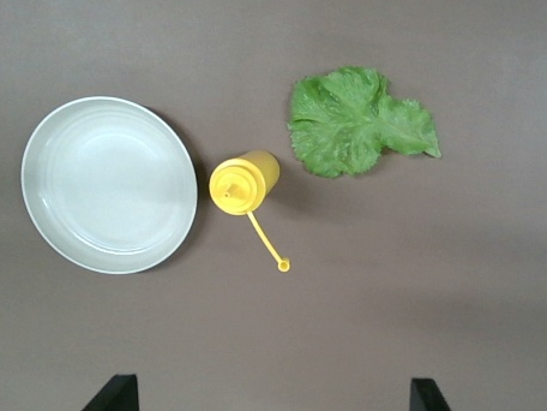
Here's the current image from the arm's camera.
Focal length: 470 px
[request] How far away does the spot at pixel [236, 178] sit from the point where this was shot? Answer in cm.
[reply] 38.1
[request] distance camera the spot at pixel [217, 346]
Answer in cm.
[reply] 58.0
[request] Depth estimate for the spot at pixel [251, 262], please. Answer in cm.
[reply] 55.3
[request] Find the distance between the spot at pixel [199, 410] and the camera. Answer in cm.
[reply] 60.1
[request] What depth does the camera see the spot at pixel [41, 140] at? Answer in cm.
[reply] 53.0
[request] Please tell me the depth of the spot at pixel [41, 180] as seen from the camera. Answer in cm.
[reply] 54.6
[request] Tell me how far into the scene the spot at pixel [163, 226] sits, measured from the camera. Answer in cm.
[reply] 54.7
